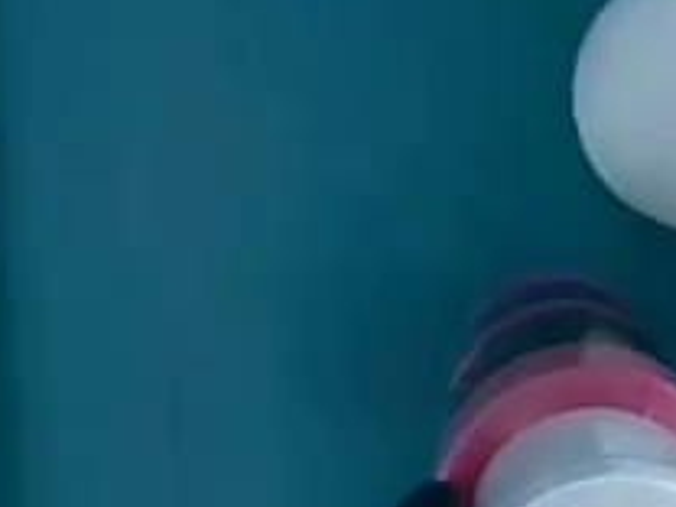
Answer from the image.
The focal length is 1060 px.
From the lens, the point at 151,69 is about 20.8cm away.
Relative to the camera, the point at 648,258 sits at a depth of 19.8cm.
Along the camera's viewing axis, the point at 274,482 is 21.2cm out.
